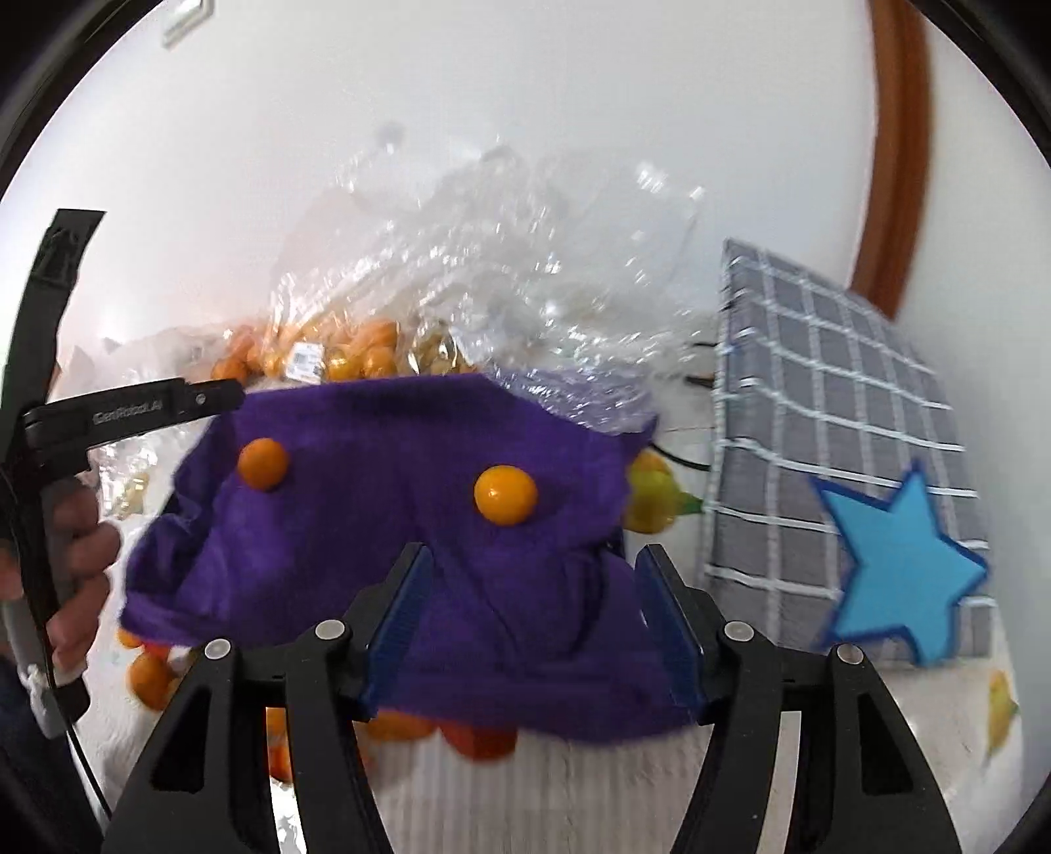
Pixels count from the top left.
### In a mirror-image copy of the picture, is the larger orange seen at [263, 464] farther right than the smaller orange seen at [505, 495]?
Yes

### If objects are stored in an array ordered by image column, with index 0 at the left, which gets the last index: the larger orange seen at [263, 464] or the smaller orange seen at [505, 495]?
The smaller orange

